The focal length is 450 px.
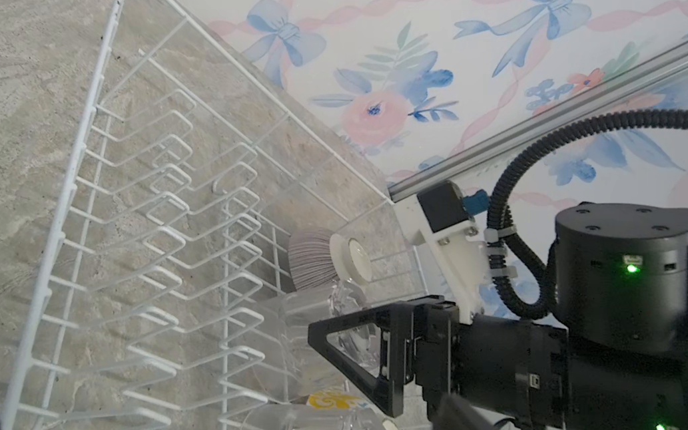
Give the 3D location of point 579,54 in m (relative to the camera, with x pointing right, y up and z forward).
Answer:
(0.379, 0.261, 0.876)

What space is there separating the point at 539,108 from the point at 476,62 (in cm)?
21.0

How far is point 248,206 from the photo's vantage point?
1.721ft

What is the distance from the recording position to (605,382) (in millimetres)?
304

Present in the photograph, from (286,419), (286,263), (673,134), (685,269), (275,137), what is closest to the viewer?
(685,269)

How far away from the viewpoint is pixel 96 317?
0.977 ft

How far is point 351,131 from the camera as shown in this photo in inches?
35.34

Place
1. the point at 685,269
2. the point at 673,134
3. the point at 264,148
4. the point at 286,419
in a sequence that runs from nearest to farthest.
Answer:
the point at 685,269 → the point at 286,419 → the point at 264,148 → the point at 673,134

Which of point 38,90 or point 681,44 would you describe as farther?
point 681,44

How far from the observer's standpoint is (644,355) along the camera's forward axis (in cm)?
29.8

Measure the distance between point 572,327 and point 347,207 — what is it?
0.505 meters

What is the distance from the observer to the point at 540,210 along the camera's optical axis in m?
0.964

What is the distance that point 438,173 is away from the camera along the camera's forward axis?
1051 mm

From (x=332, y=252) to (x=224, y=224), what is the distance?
0.124 metres

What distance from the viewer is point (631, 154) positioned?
92.0cm

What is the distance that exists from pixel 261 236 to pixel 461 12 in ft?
1.528

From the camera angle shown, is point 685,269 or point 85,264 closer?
point 685,269

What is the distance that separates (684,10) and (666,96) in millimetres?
134

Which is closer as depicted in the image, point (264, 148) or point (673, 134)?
point (264, 148)

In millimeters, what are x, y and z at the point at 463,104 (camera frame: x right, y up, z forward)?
(209, 198, 915)

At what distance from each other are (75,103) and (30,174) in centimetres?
8.7

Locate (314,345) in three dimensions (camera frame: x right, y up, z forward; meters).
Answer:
(-0.028, -0.095, 0.371)

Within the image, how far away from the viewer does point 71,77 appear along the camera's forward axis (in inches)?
13.66
